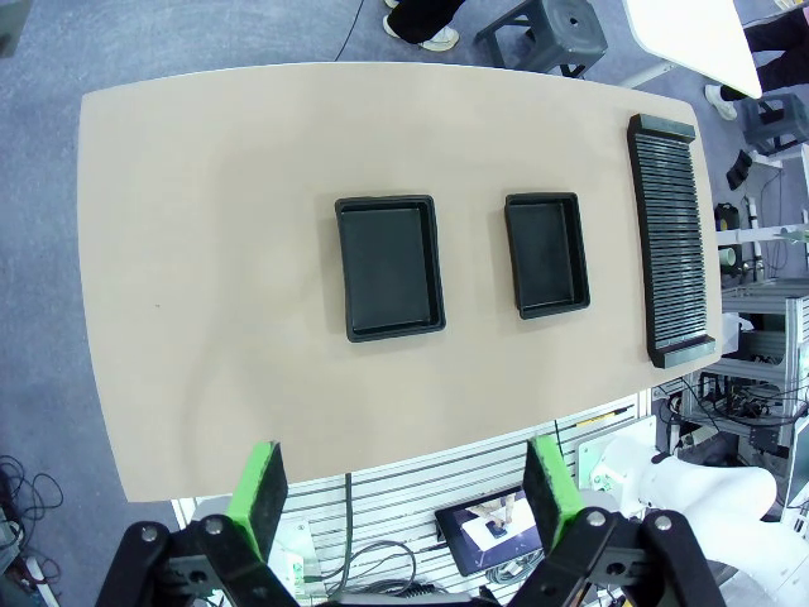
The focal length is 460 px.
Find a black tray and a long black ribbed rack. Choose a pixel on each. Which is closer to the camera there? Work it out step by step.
Black tray: at (388, 245), depth ≈ 63.3 cm
Long black ribbed rack: at (678, 340), depth ≈ 78.8 cm
Compare the depths: 63.3 < 78.8
Answer: black tray
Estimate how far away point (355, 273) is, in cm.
62.1
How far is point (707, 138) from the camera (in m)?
2.063
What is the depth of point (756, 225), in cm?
207.7
